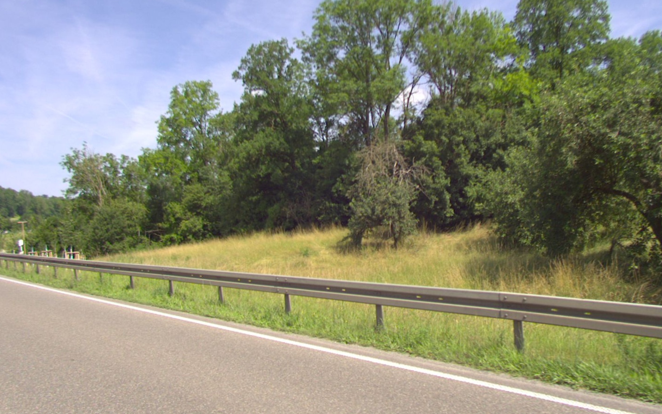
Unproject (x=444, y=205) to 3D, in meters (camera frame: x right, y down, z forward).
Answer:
(7.77, -0.10, 31.71)

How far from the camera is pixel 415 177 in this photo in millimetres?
35485

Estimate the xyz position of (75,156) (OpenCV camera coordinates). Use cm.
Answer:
(-3813, -720, 7045)

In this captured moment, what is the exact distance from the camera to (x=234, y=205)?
52.8m

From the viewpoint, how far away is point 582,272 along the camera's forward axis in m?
15.0

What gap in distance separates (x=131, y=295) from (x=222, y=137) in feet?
187

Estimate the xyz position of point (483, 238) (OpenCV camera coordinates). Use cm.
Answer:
(937, 189, 2831)

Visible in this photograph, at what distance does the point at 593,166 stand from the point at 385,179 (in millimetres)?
16706

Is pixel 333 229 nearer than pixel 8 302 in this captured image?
No

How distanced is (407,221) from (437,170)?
5636 millimetres

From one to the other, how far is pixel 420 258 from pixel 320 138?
118ft

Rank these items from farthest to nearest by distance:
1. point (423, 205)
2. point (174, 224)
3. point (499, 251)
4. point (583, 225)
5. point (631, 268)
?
point (174, 224), point (423, 205), point (499, 251), point (583, 225), point (631, 268)

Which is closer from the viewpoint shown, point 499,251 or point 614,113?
point 614,113

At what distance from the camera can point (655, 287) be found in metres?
13.5

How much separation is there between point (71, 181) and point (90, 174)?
3.76 m

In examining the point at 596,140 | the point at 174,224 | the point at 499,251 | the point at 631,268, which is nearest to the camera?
the point at 631,268

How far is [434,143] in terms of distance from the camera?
34152 millimetres

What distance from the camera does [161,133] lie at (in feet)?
208

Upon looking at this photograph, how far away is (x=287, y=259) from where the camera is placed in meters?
32.7

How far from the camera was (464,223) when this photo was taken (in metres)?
33.8

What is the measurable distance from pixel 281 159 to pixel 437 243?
75.4 feet

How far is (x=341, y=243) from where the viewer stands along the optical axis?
34.2m

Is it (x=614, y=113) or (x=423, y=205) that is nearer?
(x=614, y=113)
